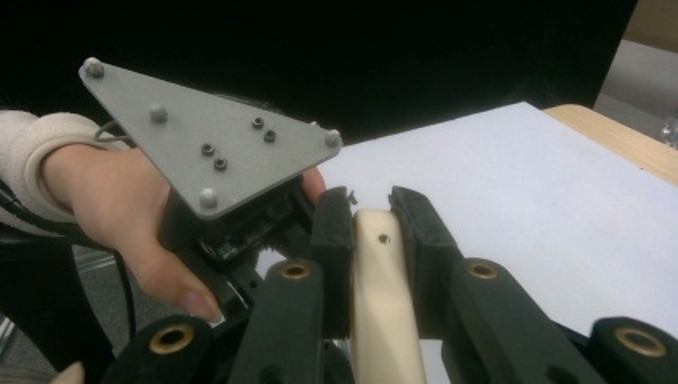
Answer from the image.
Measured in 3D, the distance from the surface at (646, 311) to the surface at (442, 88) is 106.3 cm.
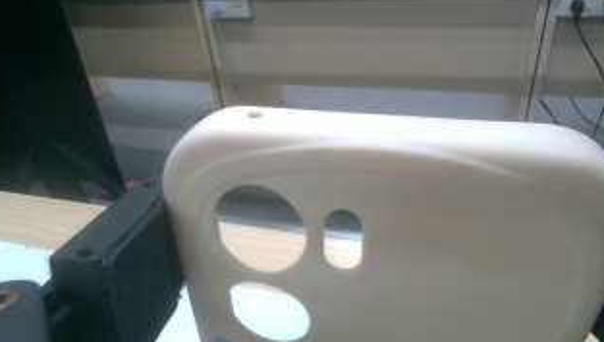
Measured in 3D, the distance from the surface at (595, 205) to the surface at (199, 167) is 6.6 cm.
